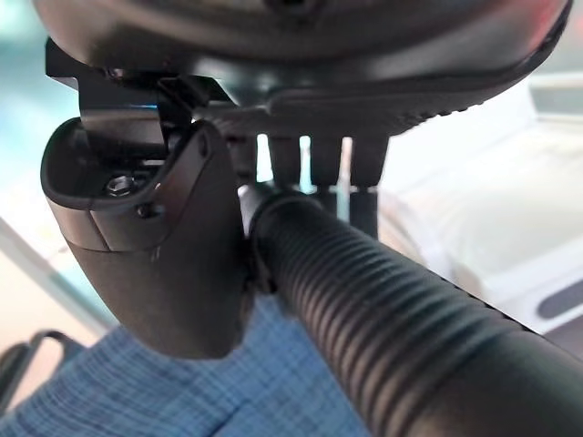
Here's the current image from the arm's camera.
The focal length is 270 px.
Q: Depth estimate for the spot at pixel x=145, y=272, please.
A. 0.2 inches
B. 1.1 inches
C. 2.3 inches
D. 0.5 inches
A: C
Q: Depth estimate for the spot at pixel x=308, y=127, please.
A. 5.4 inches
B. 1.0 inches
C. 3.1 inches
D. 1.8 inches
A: C
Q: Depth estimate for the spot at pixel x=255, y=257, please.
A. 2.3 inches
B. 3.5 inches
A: B
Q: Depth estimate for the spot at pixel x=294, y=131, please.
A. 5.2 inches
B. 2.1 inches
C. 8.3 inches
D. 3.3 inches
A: D
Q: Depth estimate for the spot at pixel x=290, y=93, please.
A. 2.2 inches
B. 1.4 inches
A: A
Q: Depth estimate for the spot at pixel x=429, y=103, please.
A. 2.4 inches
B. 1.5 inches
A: A
